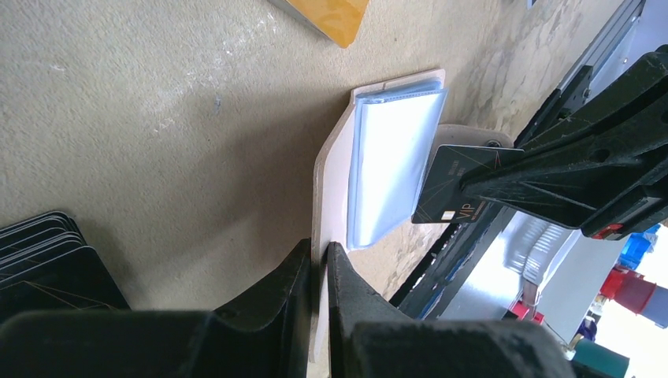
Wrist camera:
**Suppose you drive the end effector forward by 20 centimetres. Would you still come up short of the black VIP card at (443, 205)? (Y/N)**
N.

**left or right to line up w/ the black VIP card at (443, 205)?**
Right.

